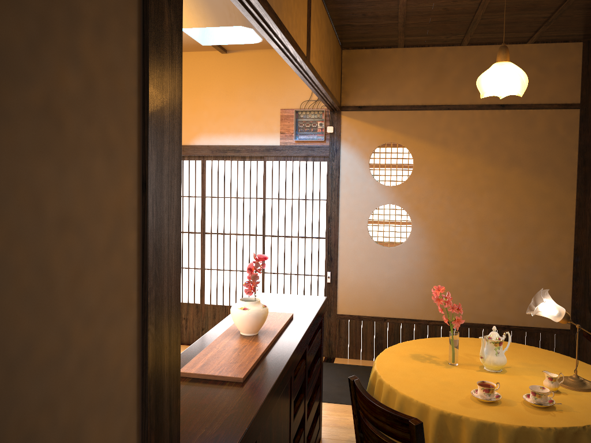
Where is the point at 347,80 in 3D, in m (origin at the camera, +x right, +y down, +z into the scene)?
(0.50, -1.23, 4.96)

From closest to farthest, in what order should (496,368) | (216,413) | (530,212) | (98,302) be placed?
(98,302)
(216,413)
(496,368)
(530,212)

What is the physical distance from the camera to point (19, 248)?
0.77m

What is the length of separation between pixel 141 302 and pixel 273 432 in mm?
1161

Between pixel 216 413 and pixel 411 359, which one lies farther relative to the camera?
pixel 411 359

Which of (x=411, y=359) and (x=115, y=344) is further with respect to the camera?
(x=411, y=359)

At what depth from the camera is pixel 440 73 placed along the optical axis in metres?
4.80

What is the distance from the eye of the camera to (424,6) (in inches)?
147

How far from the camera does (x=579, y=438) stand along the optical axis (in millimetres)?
2246

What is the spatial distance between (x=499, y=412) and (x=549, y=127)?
10.2 feet

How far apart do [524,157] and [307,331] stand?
306cm

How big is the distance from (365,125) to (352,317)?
1887 millimetres

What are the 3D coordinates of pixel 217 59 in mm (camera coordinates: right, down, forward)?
(-796, -1503, 5206)

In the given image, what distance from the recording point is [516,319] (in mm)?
4766

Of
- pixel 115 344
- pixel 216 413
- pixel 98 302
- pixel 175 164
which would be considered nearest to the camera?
pixel 98 302

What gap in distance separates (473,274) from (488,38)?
215cm

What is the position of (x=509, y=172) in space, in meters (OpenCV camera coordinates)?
(1.97, -0.31, 4.72)

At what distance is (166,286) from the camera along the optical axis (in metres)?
1.24

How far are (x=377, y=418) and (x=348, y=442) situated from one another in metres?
1.78

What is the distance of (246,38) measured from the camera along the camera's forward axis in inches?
147

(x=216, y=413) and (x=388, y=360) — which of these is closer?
(x=216, y=413)

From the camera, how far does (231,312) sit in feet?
8.18

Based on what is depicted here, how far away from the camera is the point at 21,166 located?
2.52 ft
